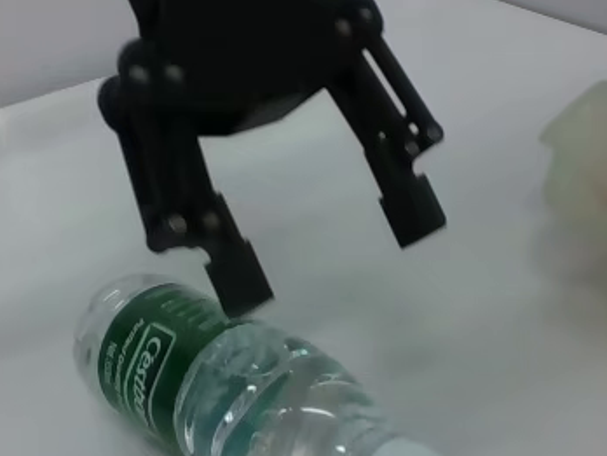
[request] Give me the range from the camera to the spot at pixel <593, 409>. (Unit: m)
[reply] Looking through the camera, the spot at pixel <593, 409> is about 0.403 m away.
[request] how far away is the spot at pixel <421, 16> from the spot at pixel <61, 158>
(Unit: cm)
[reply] The segment joining the spot at pixel <61, 158> and the spot at pixel <421, 16> has a length of 32.5 cm.
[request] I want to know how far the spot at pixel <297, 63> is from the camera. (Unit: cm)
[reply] From the viewpoint of this photo, the spot at pixel <297, 63> is 33.4 cm away.
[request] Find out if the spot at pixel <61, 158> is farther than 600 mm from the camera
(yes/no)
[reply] yes
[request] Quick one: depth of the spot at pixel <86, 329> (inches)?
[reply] In camera coordinates, the spot at pixel <86, 329> has a depth of 16.8 in.
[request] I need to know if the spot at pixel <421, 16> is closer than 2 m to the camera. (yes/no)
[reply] yes
